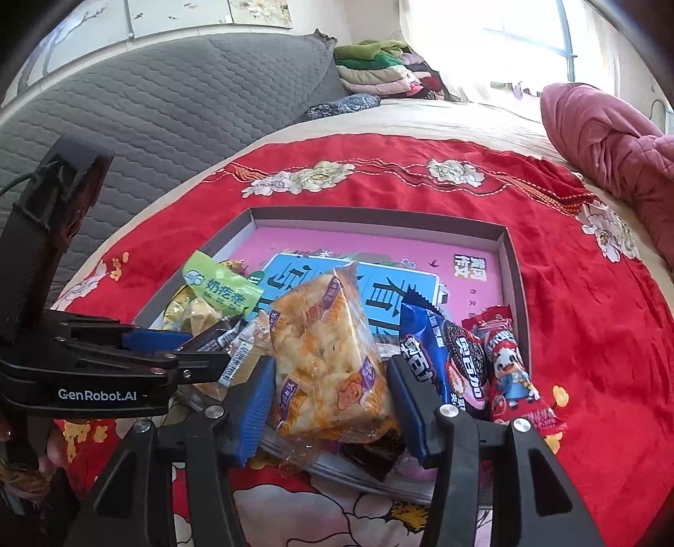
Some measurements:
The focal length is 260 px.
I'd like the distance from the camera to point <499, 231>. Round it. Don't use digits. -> Twenty centimetres.
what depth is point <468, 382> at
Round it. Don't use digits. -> Ten centimetres.
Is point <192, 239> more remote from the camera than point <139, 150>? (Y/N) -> N.
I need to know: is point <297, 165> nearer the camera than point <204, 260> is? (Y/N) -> N.
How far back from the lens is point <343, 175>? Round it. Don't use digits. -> Thirty-eight centimetres.
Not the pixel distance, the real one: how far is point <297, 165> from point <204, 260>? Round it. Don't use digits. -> Thirty-five centimetres.
